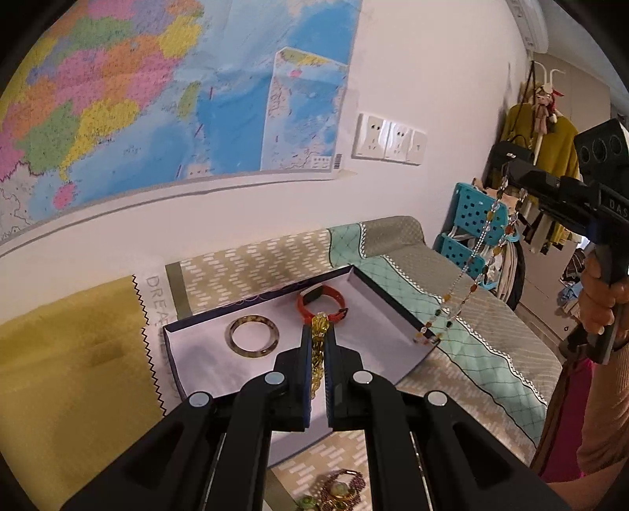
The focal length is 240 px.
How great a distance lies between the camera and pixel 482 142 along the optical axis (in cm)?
73.3

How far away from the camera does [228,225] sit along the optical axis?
1.107 ft

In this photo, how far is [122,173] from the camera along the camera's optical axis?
19.9cm

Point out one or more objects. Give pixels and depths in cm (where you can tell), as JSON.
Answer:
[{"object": "hanging beaded necklace", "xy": [479, 244]}, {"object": "patterned cloth", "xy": [251, 262], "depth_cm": 37.1}, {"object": "yellow bead chain", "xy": [319, 354]}]

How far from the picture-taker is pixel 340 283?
0.390 metres

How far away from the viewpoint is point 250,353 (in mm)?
258

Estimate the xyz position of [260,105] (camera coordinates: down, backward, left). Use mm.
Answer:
(-220, -258, 73)

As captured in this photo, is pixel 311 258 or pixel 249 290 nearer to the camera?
pixel 249 290

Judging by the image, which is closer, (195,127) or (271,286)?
(195,127)

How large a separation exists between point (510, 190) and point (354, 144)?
99.7cm

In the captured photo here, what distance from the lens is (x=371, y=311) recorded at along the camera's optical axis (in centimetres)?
35.7

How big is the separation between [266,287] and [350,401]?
34.8cm

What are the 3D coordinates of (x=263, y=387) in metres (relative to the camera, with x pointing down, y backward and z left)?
(0.039, -0.073, 0.017)

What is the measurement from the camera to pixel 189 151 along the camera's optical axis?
242 mm

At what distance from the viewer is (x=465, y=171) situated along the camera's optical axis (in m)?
0.743

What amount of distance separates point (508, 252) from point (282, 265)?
1114 millimetres

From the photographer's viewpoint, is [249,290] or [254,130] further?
[249,290]

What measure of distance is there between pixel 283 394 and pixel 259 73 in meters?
0.340
